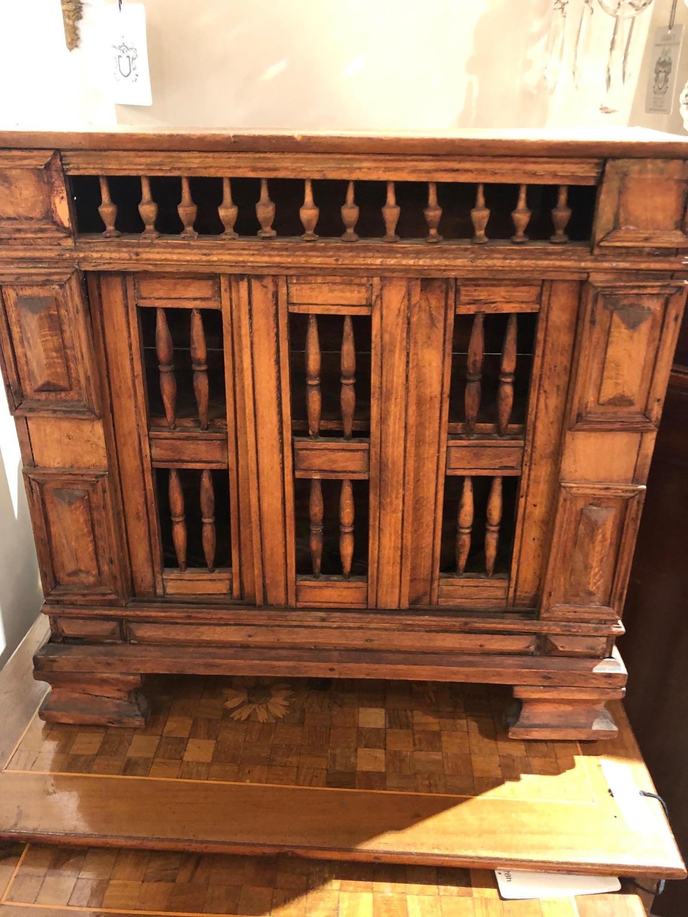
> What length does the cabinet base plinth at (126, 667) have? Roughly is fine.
about 66 centimetres
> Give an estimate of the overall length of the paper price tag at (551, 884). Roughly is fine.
about 13 centimetres
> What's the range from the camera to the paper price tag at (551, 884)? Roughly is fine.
about 125 centimetres
